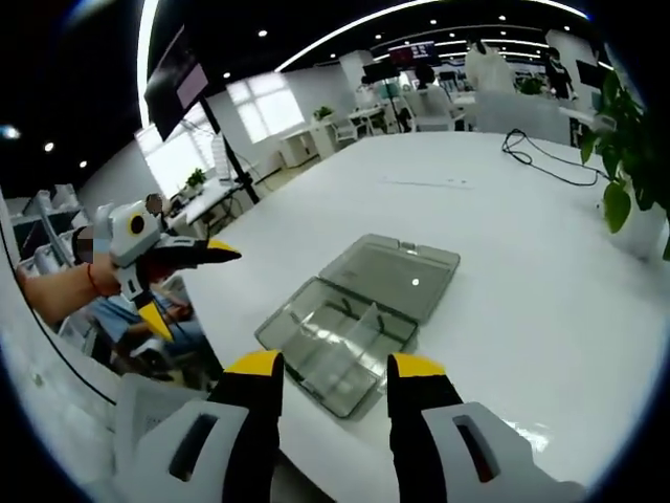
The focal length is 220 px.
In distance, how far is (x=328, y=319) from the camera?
291 mm

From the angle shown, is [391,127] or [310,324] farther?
[391,127]

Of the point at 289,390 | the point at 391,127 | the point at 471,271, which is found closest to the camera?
the point at 289,390

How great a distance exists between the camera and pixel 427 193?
458mm

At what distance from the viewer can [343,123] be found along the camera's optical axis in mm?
3188

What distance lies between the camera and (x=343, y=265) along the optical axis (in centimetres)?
32.4

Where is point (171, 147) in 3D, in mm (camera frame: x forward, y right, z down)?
(3340, -3524, -2339)

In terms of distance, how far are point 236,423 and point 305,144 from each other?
5.18m

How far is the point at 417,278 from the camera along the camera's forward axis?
264 mm

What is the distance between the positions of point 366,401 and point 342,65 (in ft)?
22.86

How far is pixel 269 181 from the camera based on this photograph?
4.48 meters

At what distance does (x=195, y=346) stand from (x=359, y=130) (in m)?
3.58

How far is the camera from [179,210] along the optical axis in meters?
2.12

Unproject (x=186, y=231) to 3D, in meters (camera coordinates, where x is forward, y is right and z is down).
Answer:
(2.146, -1.727, -0.295)

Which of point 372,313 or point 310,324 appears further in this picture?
point 310,324

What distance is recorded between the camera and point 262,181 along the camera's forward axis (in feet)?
15.05

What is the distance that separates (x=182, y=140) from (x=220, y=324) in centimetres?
508.7

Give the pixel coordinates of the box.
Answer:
[335,340]
